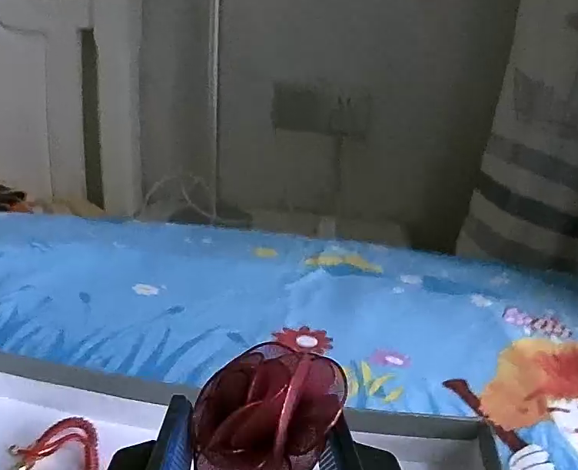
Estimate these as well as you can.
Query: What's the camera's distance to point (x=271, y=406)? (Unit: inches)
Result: about 3.8 inches
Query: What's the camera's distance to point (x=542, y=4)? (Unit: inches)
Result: about 20.6 inches
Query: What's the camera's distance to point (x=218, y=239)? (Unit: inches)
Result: about 17.0 inches
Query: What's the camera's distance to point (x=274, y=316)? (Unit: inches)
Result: about 12.9 inches
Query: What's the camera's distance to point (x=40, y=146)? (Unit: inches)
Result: about 35.8 inches
